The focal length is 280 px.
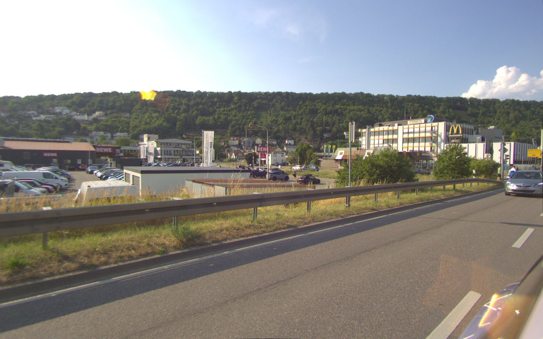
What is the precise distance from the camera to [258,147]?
251ft

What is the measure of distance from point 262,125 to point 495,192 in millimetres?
15456

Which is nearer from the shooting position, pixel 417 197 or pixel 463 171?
pixel 417 197

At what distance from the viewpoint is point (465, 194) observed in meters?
15.2

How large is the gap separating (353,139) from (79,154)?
86125 mm

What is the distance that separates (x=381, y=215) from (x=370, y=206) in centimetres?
82

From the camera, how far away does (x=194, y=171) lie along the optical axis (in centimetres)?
2113

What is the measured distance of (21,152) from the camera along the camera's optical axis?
227 feet

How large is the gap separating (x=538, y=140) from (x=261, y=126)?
170 feet

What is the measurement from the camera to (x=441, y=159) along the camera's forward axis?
30.5m

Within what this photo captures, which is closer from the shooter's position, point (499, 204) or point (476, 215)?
point (476, 215)

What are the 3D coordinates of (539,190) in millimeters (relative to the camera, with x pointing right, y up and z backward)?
(14363, -1216, -14856)

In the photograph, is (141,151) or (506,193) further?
(141,151)

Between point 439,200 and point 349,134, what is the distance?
21.1 ft

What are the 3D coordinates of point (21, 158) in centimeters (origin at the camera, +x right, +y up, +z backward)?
(-6081, 191, -6916)

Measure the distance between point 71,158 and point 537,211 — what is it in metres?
90.3

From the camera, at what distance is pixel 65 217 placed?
4024 millimetres

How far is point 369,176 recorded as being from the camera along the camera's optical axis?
16.0m

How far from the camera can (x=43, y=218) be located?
12.6ft

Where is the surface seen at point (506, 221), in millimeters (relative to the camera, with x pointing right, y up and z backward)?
(6637, -1477, -7821)

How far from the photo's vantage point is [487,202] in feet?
39.7

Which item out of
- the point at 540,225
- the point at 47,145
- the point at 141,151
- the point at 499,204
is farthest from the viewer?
the point at 47,145

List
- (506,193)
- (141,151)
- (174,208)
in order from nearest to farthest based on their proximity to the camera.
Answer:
(174,208) → (506,193) → (141,151)
